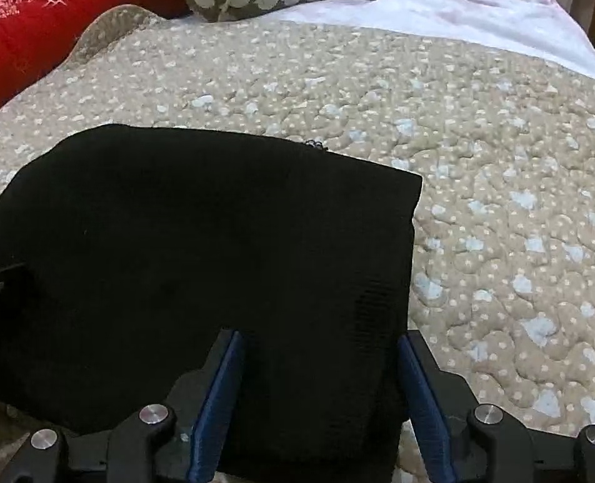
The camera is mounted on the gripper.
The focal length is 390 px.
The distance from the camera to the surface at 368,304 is 119mm.
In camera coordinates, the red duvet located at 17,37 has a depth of 366mm.
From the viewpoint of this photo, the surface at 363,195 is 144mm away.
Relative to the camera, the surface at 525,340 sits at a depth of 150mm.
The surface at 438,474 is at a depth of 66mm.
